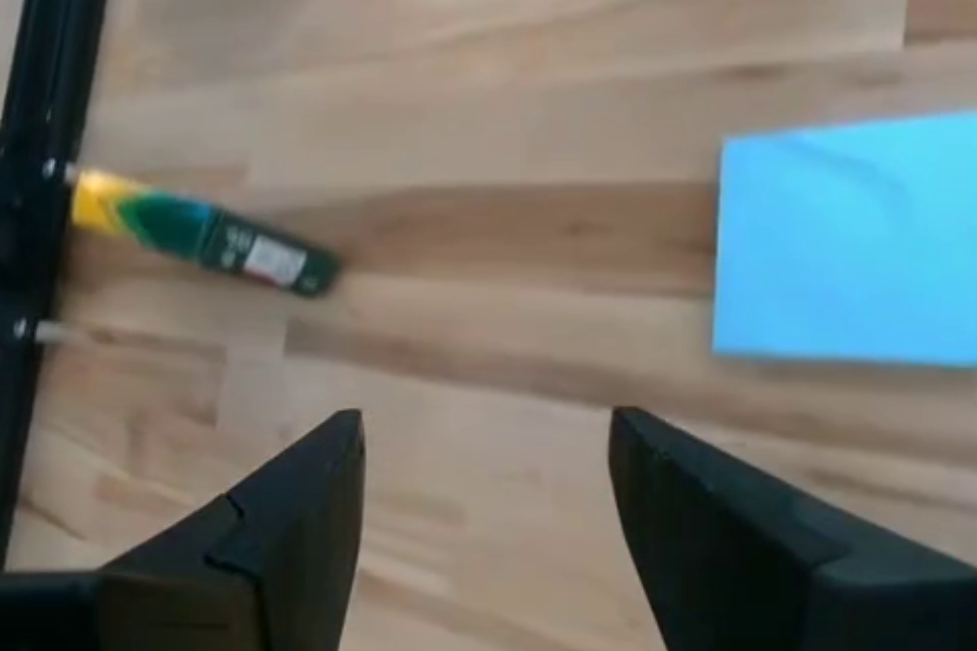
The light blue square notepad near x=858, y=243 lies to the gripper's right.
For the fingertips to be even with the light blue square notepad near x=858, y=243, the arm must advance 10.7 cm.
